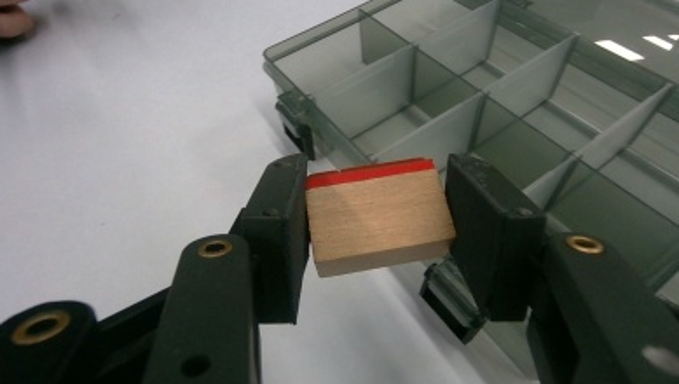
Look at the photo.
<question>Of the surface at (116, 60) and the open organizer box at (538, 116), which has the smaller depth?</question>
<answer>The open organizer box at (538, 116) is nearer the lens.</answer>
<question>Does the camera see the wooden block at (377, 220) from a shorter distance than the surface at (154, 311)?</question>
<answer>Nope.</answer>
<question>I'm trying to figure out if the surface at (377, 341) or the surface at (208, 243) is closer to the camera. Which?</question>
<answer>I'd say the surface at (208, 243).</answer>
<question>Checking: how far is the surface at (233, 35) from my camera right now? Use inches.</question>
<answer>Maybe 11.5 inches.</answer>
